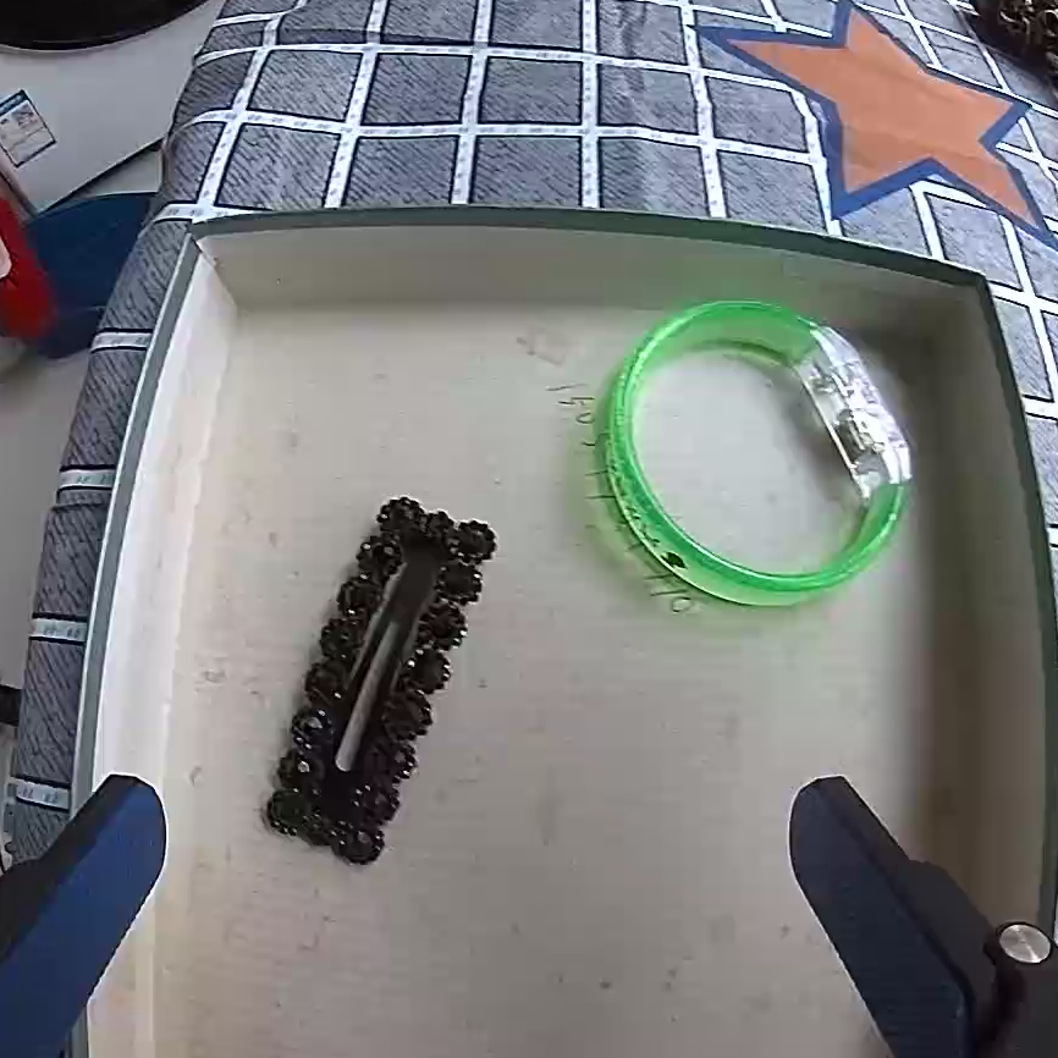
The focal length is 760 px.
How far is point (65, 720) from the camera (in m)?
0.170
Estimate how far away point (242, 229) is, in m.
0.172
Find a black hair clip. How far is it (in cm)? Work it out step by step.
Location: (396, 627)
Endpoints: (314, 843), (437, 512)
Size in the image = sqrt((437 - 314)^2 + (843 - 512)^2) = 353 px
Real size: about 8.0 cm
Depth = focal length * real size / size in the image = 760 * 8.0 / 353 = 17.2 cm
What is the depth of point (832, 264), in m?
0.167
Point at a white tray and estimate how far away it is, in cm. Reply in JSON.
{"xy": [566, 1046], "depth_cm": 14.5}
